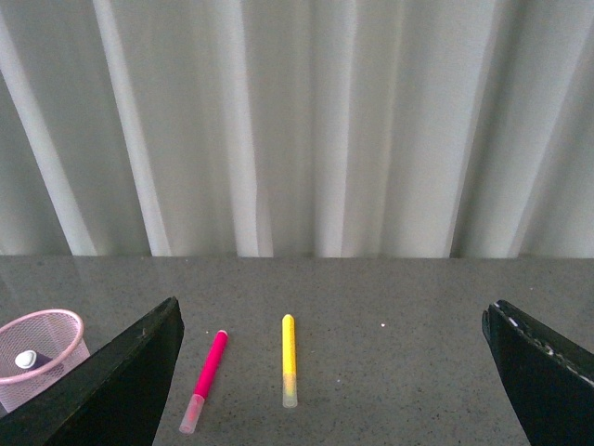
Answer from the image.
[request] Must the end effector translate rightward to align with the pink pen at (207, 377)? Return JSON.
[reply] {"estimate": false}
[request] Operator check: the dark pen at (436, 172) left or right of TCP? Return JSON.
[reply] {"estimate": null}
